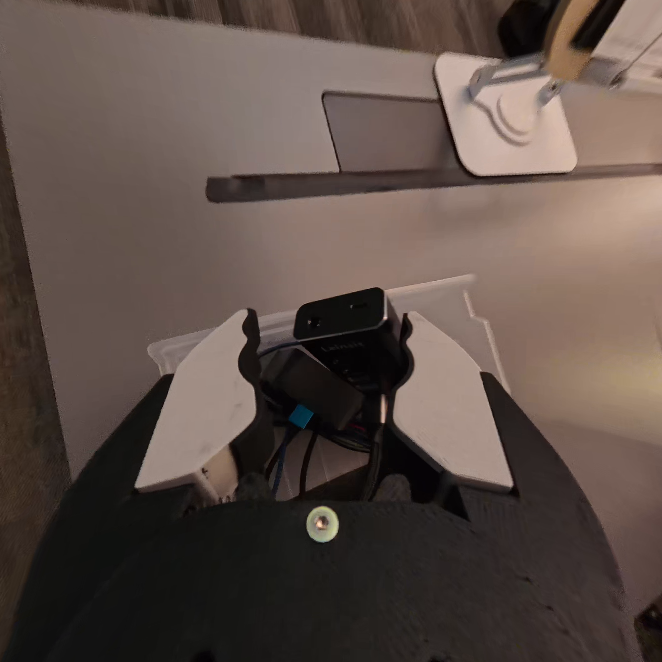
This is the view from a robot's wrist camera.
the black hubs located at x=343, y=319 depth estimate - 13.5 cm
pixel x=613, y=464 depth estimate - 36.9 cm
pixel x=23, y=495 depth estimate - 72.0 cm
